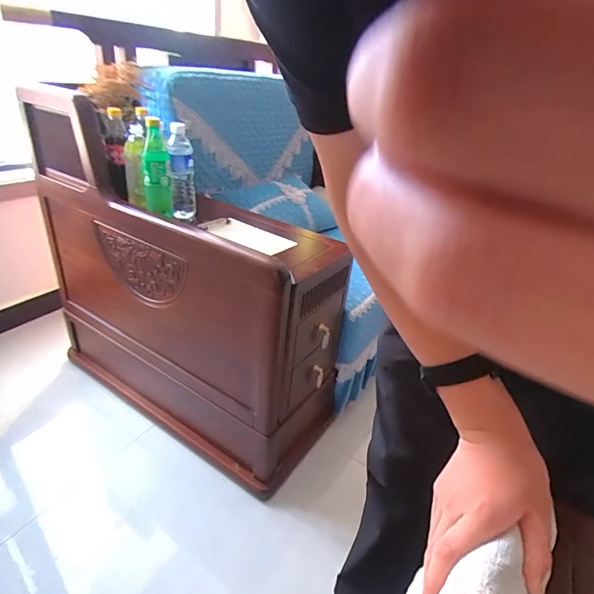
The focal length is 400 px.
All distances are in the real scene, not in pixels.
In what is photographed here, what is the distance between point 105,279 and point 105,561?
1.60 meters

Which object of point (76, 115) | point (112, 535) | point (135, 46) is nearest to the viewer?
point (76, 115)

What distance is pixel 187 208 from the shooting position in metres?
1.04

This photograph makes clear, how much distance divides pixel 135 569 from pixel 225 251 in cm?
211.1

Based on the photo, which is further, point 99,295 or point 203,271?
point 99,295

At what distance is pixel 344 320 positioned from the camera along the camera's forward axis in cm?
111.9

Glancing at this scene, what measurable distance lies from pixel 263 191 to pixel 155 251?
67.7 cm

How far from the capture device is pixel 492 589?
28.7 centimetres

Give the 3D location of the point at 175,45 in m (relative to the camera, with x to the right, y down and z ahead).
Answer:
(-0.394, -0.812, 1.305)

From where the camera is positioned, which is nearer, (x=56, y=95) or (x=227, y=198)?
(x=56, y=95)

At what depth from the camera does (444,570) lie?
31.8 cm

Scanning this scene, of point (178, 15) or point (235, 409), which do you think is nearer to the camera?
point (235, 409)

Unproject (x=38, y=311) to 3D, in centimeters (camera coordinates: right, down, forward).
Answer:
(-111.0, 6.2, 173.4)

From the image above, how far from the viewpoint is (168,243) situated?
945 mm

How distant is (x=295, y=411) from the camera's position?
1.06 metres

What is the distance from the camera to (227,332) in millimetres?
1020

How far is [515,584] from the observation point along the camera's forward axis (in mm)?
303

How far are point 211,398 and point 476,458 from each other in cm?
76.3

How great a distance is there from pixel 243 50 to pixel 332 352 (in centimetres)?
125.3

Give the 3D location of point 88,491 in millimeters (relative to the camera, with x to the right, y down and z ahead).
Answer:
(-1086, 1012, 2098)

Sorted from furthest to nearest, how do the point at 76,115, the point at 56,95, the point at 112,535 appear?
the point at 112,535, the point at 56,95, the point at 76,115

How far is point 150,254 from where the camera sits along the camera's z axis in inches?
38.08

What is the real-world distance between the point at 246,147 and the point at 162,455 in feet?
3.49
